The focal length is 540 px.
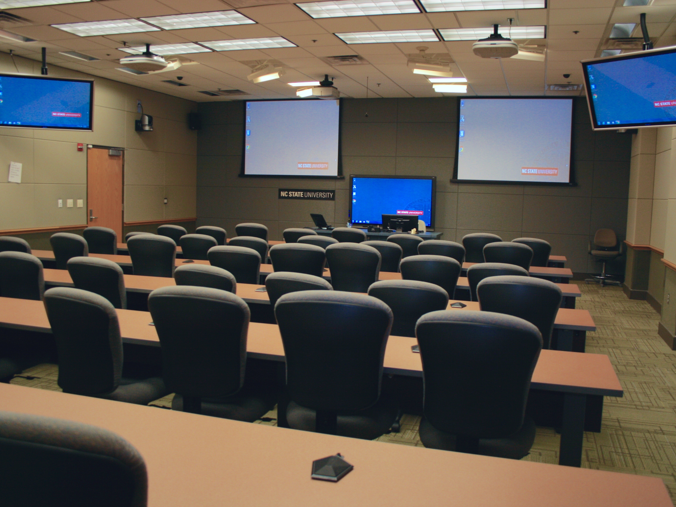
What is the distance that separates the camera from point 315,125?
10.9m

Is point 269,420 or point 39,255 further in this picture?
point 39,255

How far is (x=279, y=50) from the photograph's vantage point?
24.0ft

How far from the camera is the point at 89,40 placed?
7.04m

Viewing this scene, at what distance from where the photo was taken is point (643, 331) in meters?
5.95

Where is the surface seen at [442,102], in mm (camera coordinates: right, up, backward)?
(1977, 2852, -10114)

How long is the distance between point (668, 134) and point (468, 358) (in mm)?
6374

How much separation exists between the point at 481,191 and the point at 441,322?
336 inches

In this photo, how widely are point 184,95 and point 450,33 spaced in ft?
21.2

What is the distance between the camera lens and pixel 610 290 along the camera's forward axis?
27.8 feet

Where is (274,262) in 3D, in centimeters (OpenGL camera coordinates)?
(-53, -8, -455)

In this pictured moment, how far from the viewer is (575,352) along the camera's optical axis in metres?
2.61

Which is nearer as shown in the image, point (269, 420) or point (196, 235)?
point (269, 420)

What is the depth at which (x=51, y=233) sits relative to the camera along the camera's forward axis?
8.53 metres

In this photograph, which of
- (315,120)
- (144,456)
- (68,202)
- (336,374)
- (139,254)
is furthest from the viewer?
(315,120)

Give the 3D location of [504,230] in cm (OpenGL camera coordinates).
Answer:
(310, 44, -993)

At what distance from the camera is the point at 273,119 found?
11150 mm

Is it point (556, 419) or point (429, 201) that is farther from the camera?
point (429, 201)

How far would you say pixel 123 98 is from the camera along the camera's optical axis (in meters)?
9.67

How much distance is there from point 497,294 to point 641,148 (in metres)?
6.40

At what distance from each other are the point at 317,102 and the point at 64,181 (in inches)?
192

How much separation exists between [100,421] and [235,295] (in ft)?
2.70

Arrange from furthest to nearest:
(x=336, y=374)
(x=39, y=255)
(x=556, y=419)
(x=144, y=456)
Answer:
(x=39, y=255) > (x=556, y=419) > (x=336, y=374) > (x=144, y=456)
